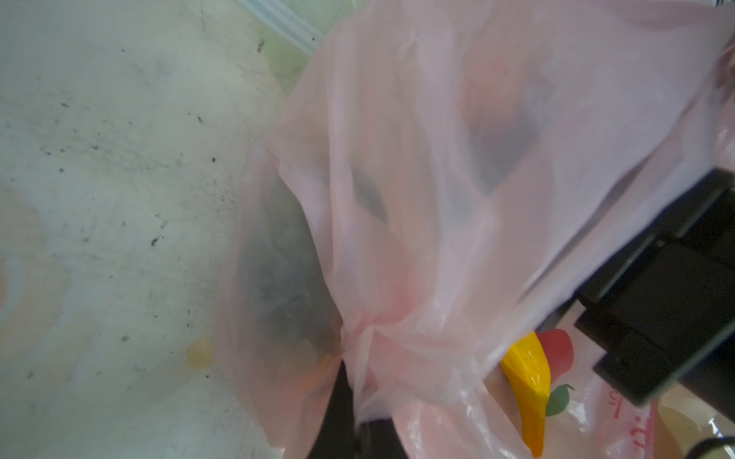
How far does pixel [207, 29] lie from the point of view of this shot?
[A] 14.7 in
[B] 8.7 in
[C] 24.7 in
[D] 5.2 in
D
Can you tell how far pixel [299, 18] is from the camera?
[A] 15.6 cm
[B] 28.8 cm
A
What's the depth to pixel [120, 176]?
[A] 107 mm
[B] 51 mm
A
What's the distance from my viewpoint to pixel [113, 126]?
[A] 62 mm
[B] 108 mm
B
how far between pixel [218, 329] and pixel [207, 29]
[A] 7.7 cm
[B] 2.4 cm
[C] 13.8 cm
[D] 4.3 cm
C
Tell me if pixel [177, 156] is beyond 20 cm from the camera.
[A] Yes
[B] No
B
